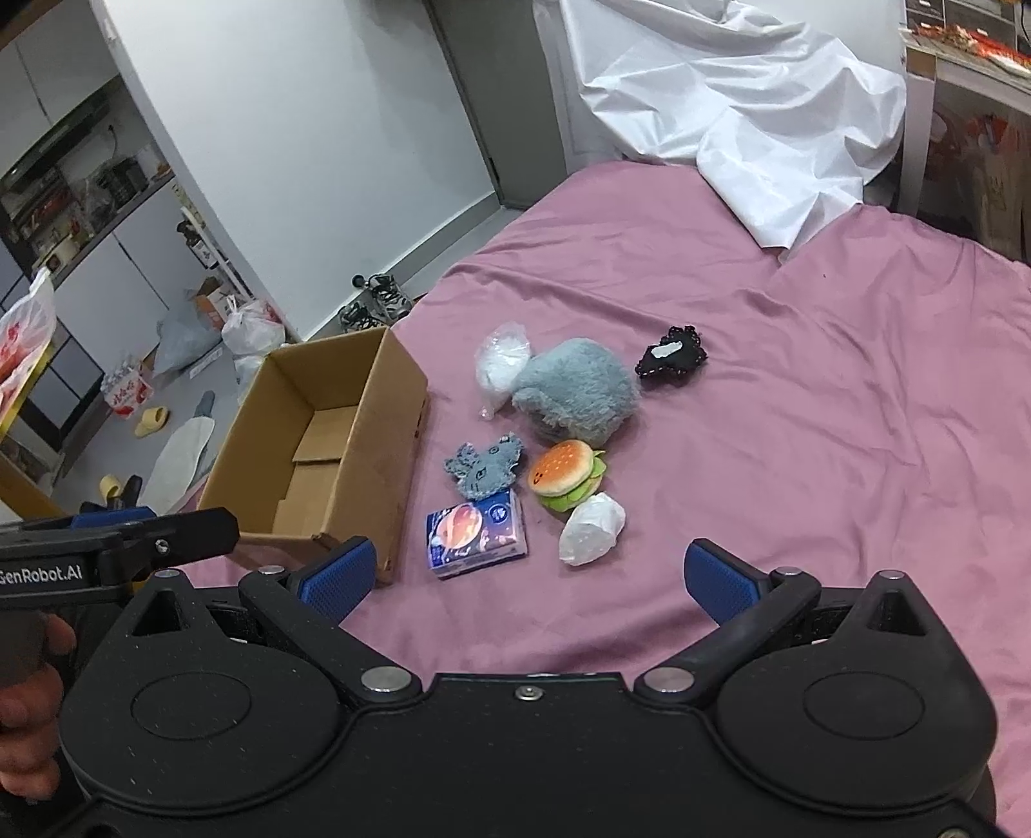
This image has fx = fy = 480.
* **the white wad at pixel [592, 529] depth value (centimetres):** 28.1
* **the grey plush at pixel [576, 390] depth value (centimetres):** 32.0
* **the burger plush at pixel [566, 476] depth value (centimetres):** 31.4
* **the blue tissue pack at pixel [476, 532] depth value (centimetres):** 32.9
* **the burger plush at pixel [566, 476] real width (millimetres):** 51
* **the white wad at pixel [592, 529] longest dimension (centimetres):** 5.0
